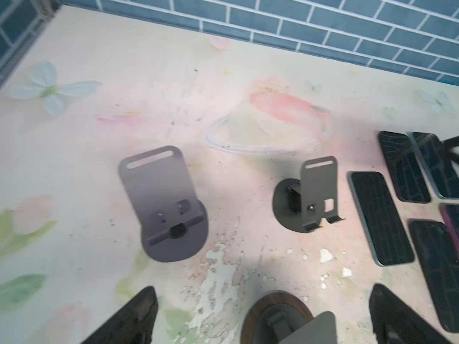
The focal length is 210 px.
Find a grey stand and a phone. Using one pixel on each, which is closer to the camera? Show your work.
Grey stand: pixel (172, 217), depth: about 22.8 cm
Phone: pixel (409, 186), depth: about 40.7 cm
Compare the depths: 22.8 < 40.7
Closer to the camera: grey stand
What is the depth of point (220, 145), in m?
0.363
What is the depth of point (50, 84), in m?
0.350
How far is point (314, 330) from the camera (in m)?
0.177
